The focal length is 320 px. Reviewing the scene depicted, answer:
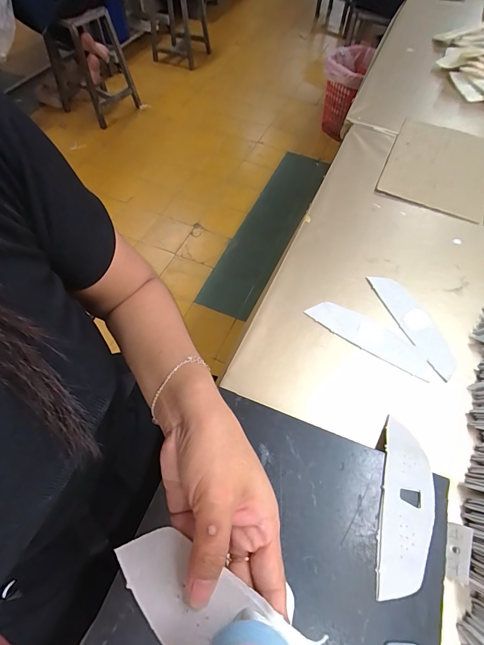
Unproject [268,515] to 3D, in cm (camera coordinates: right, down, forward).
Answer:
(1.6, 11.7, 19.5)

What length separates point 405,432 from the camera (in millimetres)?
403

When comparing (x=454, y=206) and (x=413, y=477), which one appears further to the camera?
(x=454, y=206)

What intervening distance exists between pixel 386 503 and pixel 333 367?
0.169 m

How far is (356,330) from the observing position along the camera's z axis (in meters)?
0.486

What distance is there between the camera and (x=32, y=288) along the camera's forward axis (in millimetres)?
207

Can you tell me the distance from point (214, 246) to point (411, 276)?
3.410ft

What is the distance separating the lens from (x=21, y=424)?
0.197m

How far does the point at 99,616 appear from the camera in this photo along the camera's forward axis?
300mm

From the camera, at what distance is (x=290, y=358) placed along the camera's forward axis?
459mm

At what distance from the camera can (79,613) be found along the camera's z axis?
41.8 centimetres

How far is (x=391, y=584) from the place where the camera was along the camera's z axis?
31.5 centimetres

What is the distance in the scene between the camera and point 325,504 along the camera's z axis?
13.81 inches

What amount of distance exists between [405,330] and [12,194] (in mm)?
488

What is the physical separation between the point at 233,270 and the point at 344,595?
1.190 metres

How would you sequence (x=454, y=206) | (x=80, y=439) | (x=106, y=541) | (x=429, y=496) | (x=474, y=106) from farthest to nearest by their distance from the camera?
(x=474, y=106) → (x=454, y=206) → (x=106, y=541) → (x=429, y=496) → (x=80, y=439)

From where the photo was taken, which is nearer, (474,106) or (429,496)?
(429,496)

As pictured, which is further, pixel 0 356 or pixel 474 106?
pixel 474 106

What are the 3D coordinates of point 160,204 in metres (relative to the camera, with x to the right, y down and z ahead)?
(-0.441, -0.638, 1.740)

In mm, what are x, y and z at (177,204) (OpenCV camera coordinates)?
(-347, -635, 1732)

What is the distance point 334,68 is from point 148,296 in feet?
6.317

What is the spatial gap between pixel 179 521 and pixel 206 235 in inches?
55.61

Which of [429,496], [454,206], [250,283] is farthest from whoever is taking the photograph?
[250,283]
